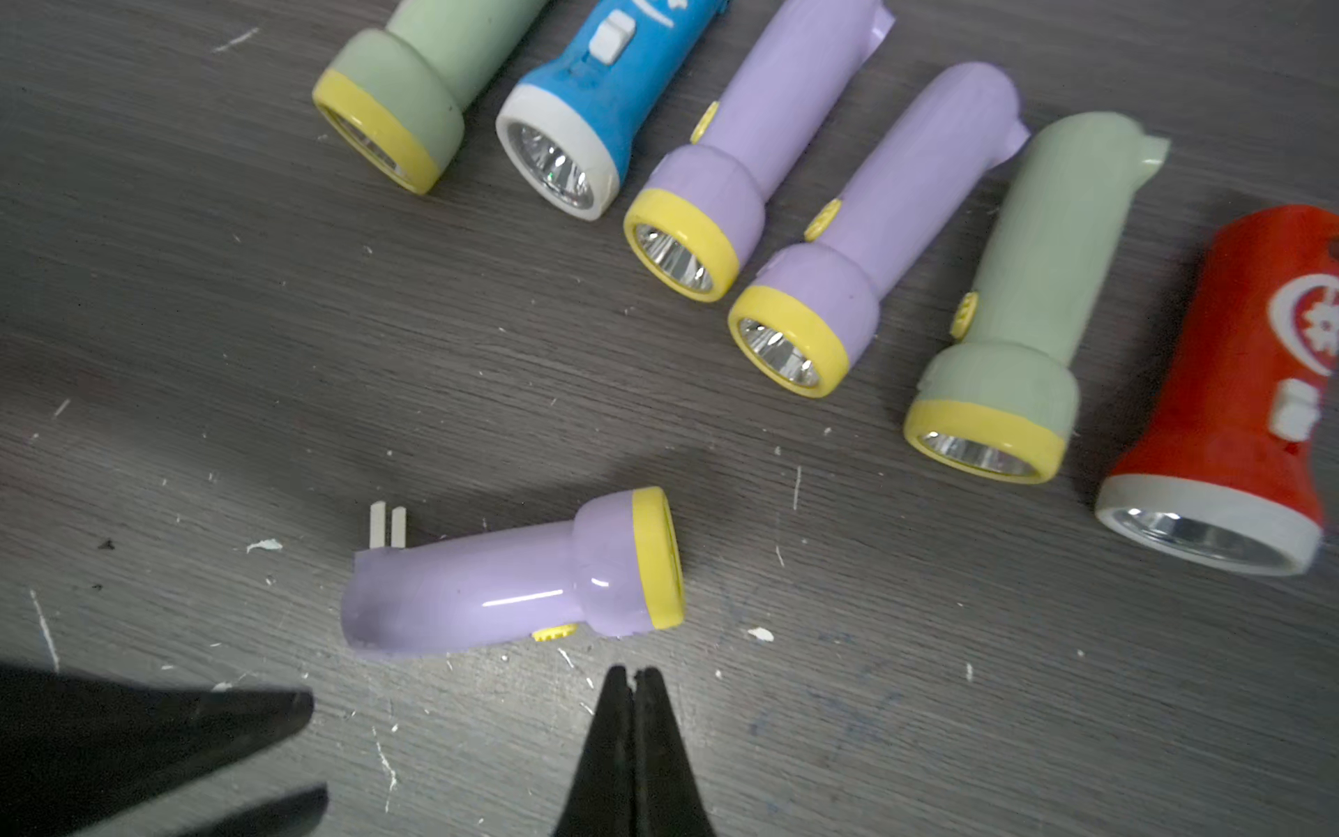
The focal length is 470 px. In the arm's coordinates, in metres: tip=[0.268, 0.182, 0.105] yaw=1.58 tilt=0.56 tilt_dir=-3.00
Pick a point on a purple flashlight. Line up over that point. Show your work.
Purple flashlight: pixel (806, 312)
Where the gripper would land: (661, 612)
Gap right in the picture ≈ 0.046 m
Gap up in the picture ≈ 0.088 m
Picture right, in the arm's axes = (cos(yaw), sin(yaw)) = (cos(1.58), sin(1.58)) = (-0.009, 1.000)
Picture up, in the arm's axes = (-sin(yaw), cos(yaw)) = (-1.000, -0.009)
Move = gap right × picture right + gap up × picture up = 0.046 × (-0.009, 1.000) + 0.088 × (-1.000, -0.009) = (-0.088, 0.045) m
Goal = tip + move = (0.268, 0.182) + (-0.088, 0.045) = (0.180, 0.227) m
Distance to move = √((-0.088)² + 0.045²) = 0.099 m
Lined up before the move (within 0.02 m)? 0.099 ≥ 0.02, so no
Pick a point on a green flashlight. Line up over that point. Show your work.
Green flashlight: pixel (997, 399)
Where the gripper would land: (661, 612)
Gap right in the picture ≈ 0.103 m
Gap up in the picture ≈ 0.062 m
Picture right, in the arm's axes = (cos(yaw), sin(yaw)) = (cos(1.58), sin(1.58)) = (-0.009, 1.000)
Picture up, in the arm's axes = (-sin(yaw), cos(yaw)) = (-1.000, -0.009)
Move = gap right × picture right + gap up × picture up = 0.103 × (-0.009, 1.000) + 0.062 × (-1.000, -0.009) = (-0.063, 0.102) m
Goal = tip + move = (0.268, 0.182) + (-0.063, 0.102) = (0.205, 0.284) m
Distance to move = √((-0.063)² + 0.102²) = 0.120 m
Lined up before the move (within 0.02 m)? 0.120 ≥ 0.02, so no
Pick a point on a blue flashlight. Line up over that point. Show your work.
Blue flashlight: pixel (579, 106)
Where the gripper would land: (661, 612)
Gap right in the picture ≈ -0.027 m
Gap up in the picture ≈ 0.151 m
Picture right, in the arm's axes = (cos(yaw), sin(yaw)) = (cos(1.58), sin(1.58)) = (-0.009, 1.000)
Picture up, in the arm's axes = (-sin(yaw), cos(yaw)) = (-1.000, -0.009)
Move = gap right × picture right + gap up × picture up = -0.027 × (-0.009, 1.000) + 0.151 × (-1.000, -0.009) = (-0.151, -0.028) m
Goal = tip + move = (0.268, 0.182) + (-0.151, -0.028) = (0.117, 0.154) m
Distance to move = √((-0.151)² + (-0.028)²) = 0.154 m
Lined up before the move (within 0.02 m)? 0.154 ≥ 0.02, so no
